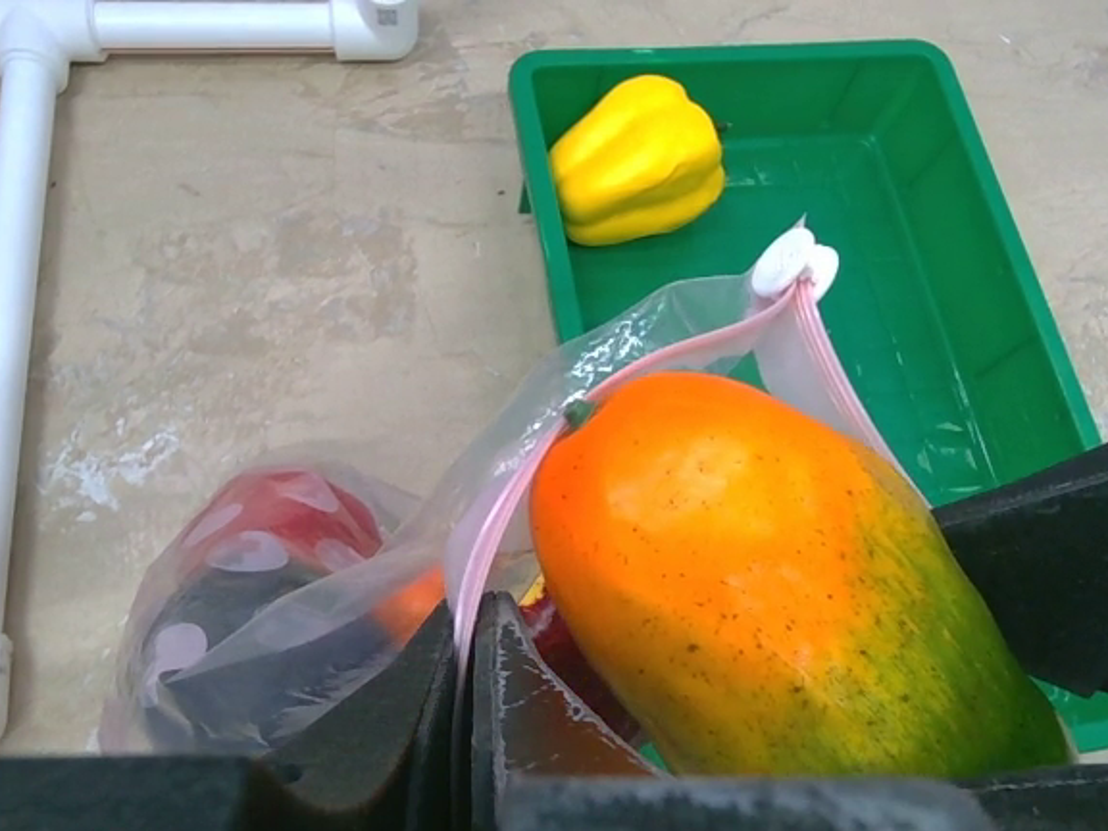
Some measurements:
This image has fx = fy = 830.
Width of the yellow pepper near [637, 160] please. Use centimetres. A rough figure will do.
My estimate is 8 cm.

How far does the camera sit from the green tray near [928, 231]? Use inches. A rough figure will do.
The camera is 18 in from the green tray near [928, 231].

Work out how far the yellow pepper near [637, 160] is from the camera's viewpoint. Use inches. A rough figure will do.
Its depth is about 16 in.

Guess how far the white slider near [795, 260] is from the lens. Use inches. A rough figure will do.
It's roughly 6 in from the lens.

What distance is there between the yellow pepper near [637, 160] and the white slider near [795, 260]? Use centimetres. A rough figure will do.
27 cm or so.

